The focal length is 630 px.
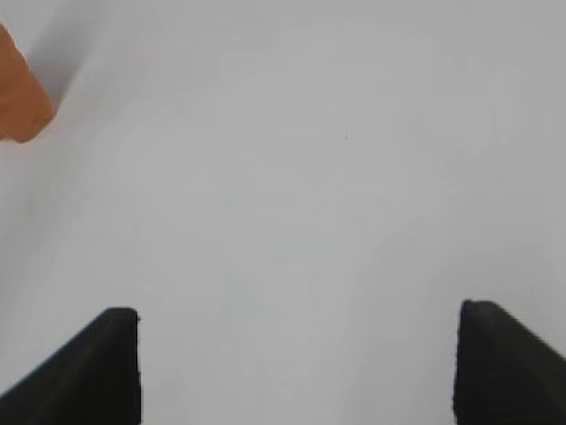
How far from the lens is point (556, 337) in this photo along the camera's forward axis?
1.172 feet

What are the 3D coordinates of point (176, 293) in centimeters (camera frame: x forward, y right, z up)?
(40.7, -6.8, -5.2)

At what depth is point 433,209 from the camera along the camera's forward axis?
42.2 cm

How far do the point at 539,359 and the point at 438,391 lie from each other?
0.885ft

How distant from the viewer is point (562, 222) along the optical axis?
1.322 ft

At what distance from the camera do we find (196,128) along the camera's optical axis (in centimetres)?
49.5

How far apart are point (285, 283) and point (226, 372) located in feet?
0.22

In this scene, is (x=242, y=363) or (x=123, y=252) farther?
(x=123, y=252)

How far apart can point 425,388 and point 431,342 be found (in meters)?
0.03

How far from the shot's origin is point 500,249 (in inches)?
15.60

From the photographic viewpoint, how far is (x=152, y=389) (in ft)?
1.21

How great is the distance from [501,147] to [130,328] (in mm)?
384

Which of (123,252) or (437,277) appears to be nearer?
(437,277)

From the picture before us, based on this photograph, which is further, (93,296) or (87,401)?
(93,296)

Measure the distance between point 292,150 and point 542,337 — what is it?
21.4 cm

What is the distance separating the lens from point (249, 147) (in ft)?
1.56

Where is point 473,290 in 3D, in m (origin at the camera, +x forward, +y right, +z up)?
(0.381, 0.115, -0.048)

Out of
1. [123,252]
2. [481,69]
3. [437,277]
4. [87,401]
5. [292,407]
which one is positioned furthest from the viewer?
[481,69]

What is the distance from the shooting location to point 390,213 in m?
0.42

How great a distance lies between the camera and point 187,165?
0.47 metres

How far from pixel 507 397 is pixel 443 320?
0.29 meters

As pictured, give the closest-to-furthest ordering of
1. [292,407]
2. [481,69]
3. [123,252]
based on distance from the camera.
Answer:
1. [292,407]
2. [123,252]
3. [481,69]

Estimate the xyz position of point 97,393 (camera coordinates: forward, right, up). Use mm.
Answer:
(98, -28, -27)
